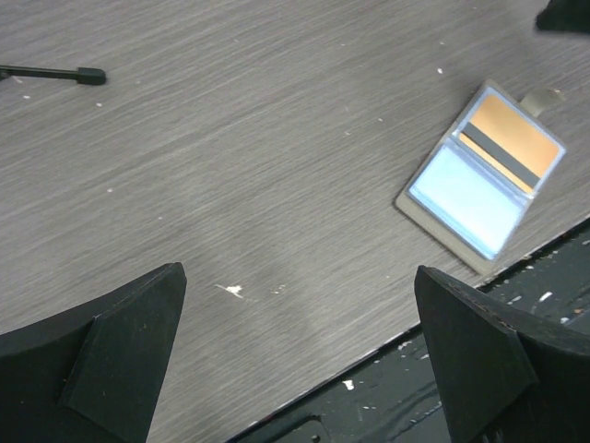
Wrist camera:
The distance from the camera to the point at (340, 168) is 35 cm.
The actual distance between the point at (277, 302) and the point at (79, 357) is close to 25 cm.
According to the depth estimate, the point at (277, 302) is 32 cm from the camera.
